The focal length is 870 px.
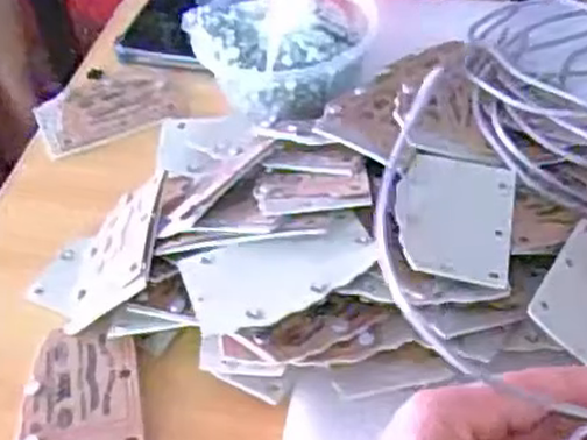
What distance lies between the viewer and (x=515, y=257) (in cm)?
40.2

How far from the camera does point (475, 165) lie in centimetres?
43.7

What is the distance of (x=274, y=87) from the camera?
0.506m

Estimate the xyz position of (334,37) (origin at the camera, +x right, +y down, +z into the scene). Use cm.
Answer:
(2.4, -10.6, 50.9)

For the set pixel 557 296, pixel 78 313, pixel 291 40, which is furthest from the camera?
pixel 291 40

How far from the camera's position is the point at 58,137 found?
538mm

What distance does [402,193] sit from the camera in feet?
1.367

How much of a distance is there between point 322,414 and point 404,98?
19.0 cm

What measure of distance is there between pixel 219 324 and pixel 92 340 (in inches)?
3.25

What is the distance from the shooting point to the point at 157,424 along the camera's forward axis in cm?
38.6

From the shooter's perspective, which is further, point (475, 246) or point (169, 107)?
point (169, 107)

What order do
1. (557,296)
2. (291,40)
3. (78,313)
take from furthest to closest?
(291,40) > (78,313) > (557,296)

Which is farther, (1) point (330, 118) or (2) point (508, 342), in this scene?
(1) point (330, 118)

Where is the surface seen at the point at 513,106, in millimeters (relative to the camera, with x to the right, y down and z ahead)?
(122, -63, 476)

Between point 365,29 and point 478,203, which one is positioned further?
point 365,29

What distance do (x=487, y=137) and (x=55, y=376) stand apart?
0.811 feet

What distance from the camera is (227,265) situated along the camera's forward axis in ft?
1.288

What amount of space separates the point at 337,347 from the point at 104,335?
12.0cm

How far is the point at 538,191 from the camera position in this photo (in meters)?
0.431

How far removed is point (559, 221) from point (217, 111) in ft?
0.741

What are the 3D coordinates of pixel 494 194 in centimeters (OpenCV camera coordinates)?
(9.8, -1.2, 42.1)

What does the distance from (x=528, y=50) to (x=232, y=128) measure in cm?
19.4

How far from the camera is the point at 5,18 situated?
4.772 ft
